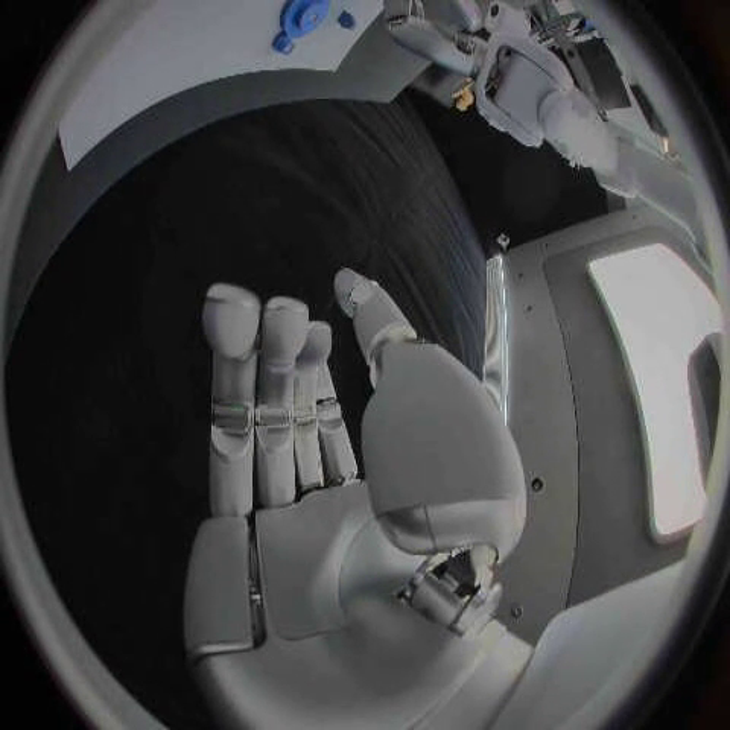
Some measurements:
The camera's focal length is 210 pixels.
> Is the surface at (345, 203) or is the surface at (507, 259) the farther one from the camera?
That's the surface at (507, 259).
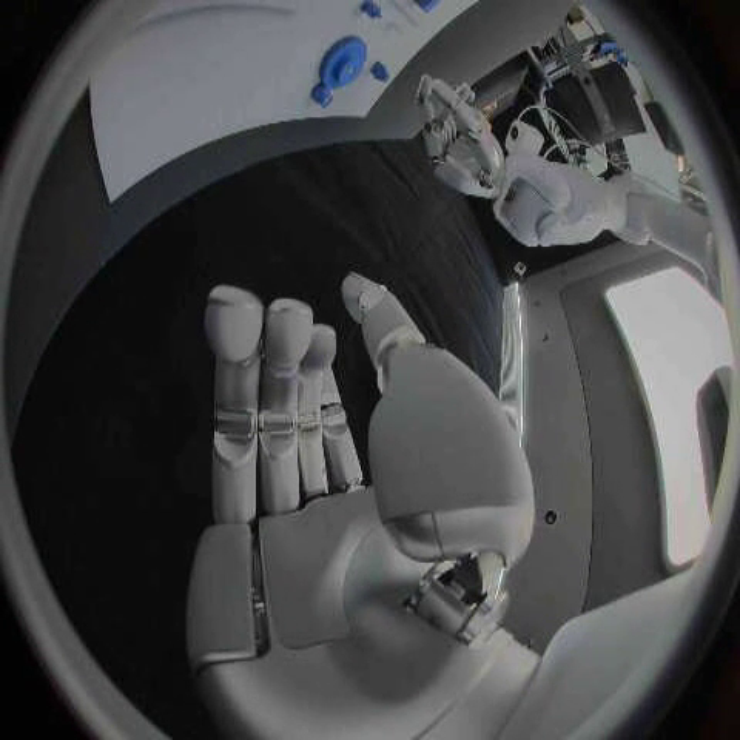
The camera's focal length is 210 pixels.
> Is the surface at (407, 279) or is the surface at (358, 185) the farther one from the camera?
That's the surface at (407, 279).
